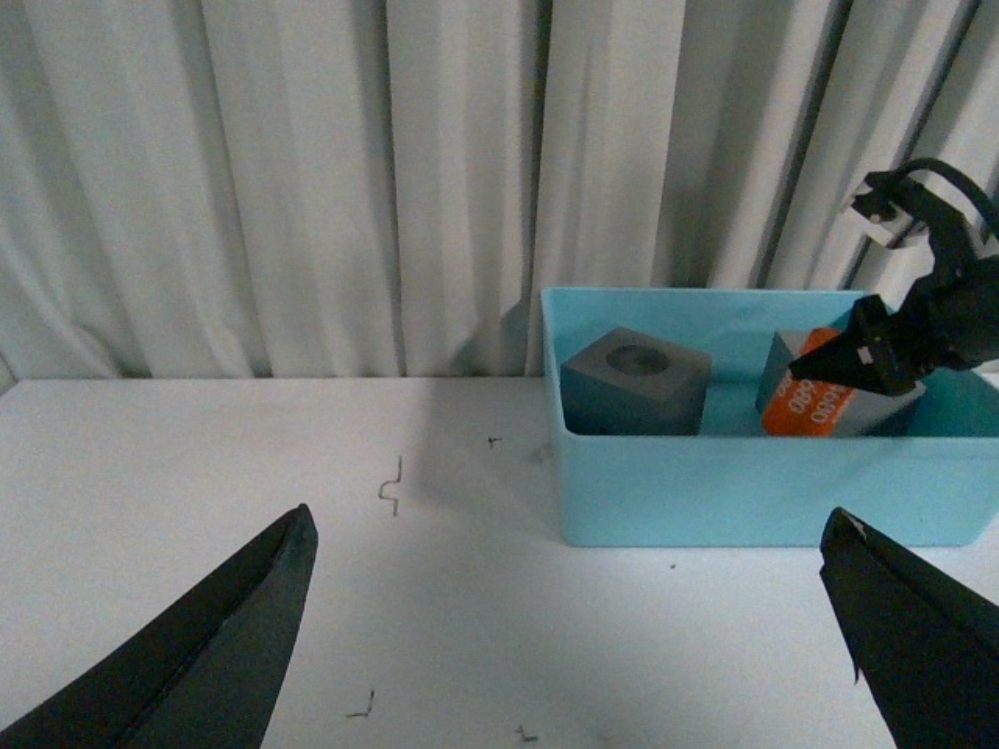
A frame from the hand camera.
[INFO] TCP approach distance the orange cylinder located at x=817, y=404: 31.0 centimeters
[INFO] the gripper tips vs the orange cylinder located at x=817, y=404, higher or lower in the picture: lower
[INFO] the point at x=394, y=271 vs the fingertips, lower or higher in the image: higher
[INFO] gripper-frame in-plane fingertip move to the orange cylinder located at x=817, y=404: right: 22.6 centimeters, down: 17.2 centimeters
